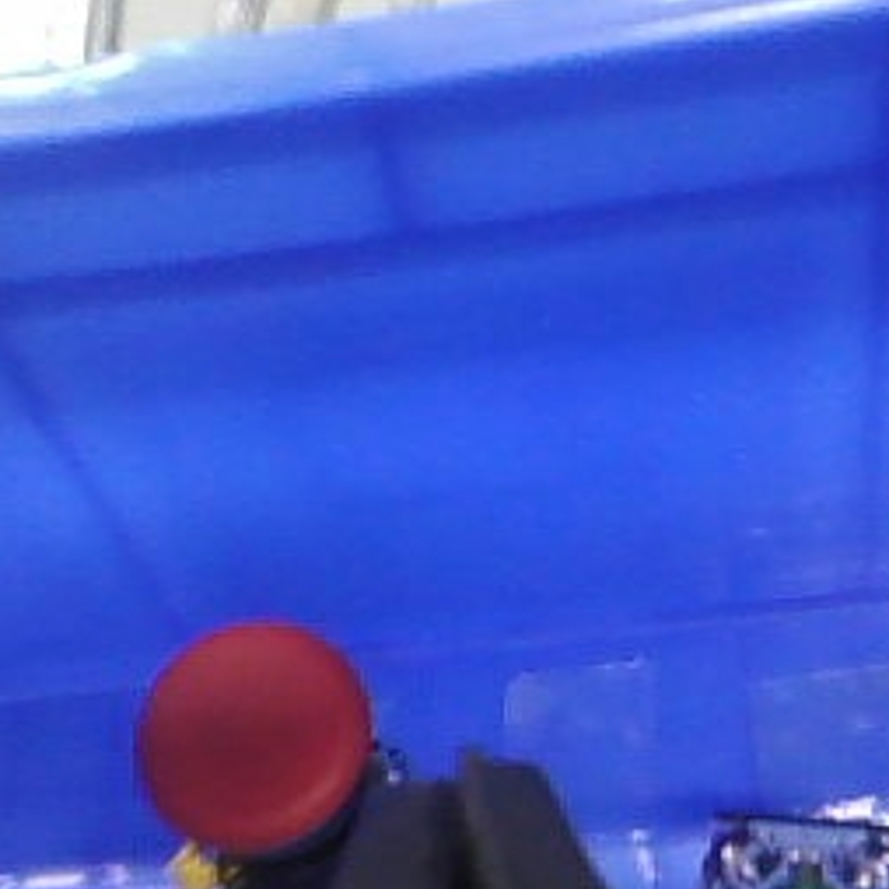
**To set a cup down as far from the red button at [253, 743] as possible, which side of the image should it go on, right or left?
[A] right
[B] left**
A

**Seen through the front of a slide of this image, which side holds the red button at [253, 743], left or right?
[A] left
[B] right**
A

